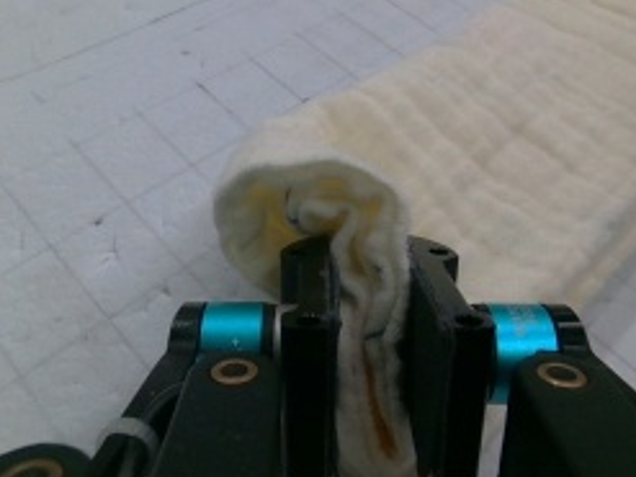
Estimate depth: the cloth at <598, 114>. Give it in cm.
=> 17.4 centimeters
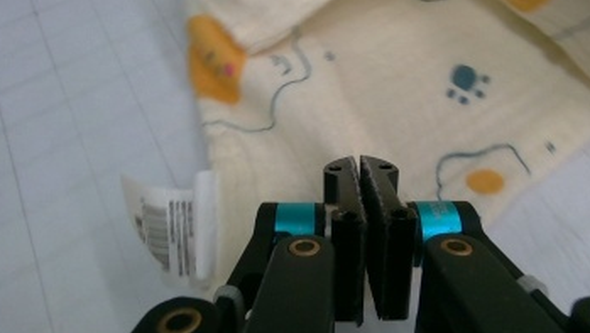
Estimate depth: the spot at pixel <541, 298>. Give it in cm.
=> 5.9 centimeters
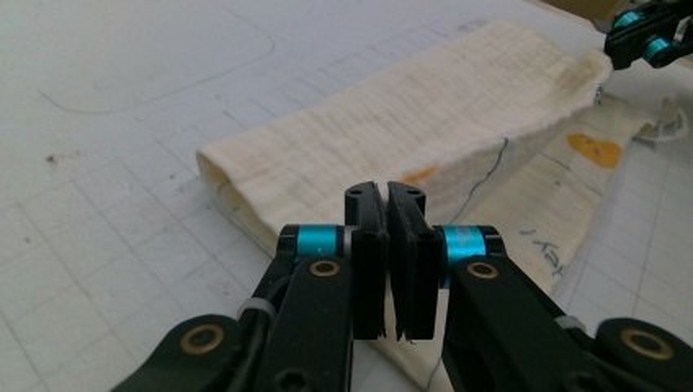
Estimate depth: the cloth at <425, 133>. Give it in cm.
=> 21.2 centimeters
